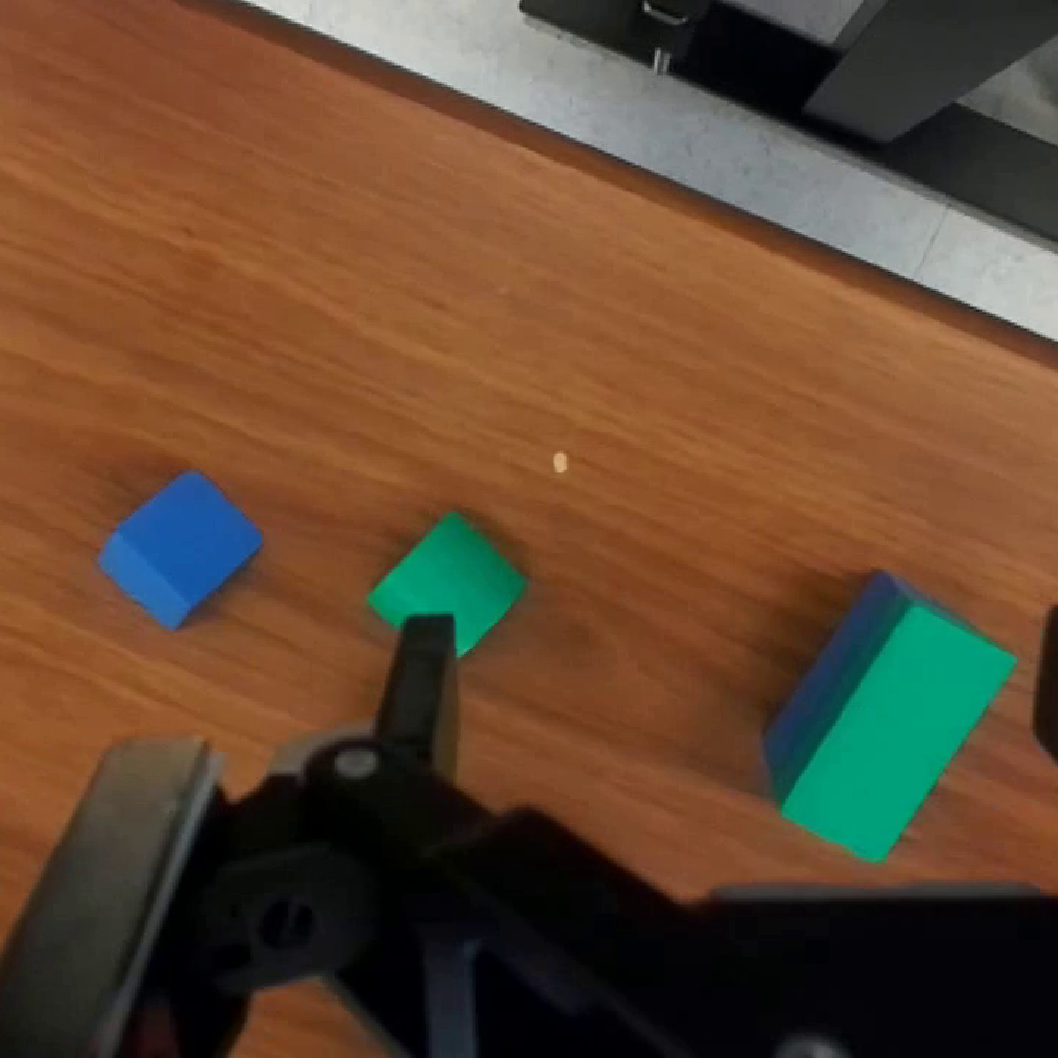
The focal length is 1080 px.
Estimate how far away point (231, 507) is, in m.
0.31
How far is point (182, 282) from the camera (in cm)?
30.4
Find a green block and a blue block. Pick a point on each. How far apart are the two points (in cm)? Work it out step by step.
Green block: pixel (897, 732), depth ≈ 27.1 cm
Blue block: pixel (822, 679), depth ≈ 29.5 cm
Gap in the image plane ≈ 1.6 cm
Depth gap = 29.5 - 27.1 = 2.4 cm
Distance = √(gap in the image plane² + depth gap²) = √(1.6² + 2.4²) = 2.9 cm
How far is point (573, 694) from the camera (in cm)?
31.6
